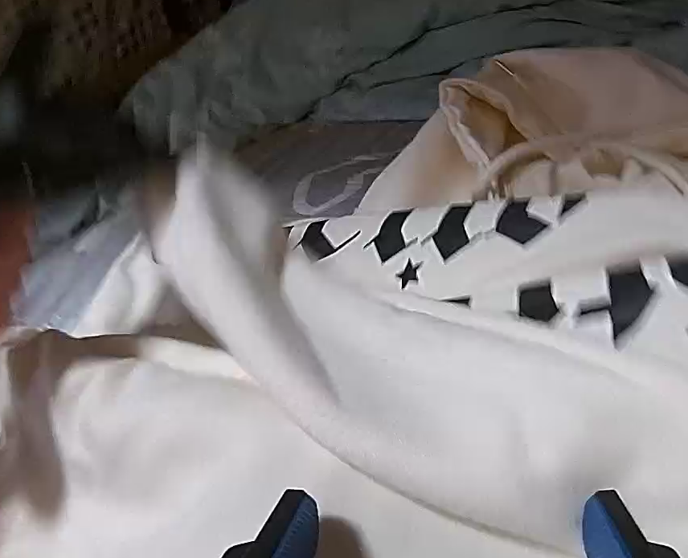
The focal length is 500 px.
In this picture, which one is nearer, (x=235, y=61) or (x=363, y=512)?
(x=363, y=512)

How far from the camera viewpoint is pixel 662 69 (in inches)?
11.64

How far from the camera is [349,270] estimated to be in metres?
0.283

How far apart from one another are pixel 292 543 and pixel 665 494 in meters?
0.096

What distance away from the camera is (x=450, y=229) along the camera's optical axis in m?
0.252

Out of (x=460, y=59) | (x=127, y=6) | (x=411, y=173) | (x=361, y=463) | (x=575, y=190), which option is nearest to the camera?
(x=361, y=463)

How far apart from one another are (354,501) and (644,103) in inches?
12.61

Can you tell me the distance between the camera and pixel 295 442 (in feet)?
0.538

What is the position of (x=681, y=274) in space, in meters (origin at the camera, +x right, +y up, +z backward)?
(0.119, 0.006, -0.149)

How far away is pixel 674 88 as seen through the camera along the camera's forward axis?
0.916ft

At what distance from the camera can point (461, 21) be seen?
0.604 metres

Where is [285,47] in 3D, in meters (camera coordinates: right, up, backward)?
(-0.107, 0.367, -0.726)

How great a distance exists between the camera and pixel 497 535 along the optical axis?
0.115 meters

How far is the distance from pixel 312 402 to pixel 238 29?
83.5 centimetres

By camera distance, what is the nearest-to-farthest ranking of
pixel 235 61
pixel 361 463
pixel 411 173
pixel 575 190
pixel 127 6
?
1. pixel 361 463
2. pixel 575 190
3. pixel 411 173
4. pixel 235 61
5. pixel 127 6

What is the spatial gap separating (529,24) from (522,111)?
32.6cm

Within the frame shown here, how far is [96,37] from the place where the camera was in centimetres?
107.2

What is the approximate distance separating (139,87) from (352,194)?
2.116 feet

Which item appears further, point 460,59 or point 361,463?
point 460,59

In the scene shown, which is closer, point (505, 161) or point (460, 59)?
point (505, 161)

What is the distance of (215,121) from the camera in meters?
0.754

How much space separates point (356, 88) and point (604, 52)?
0.407m

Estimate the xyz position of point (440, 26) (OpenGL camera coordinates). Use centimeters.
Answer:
(11.3, 35.6, -61.7)
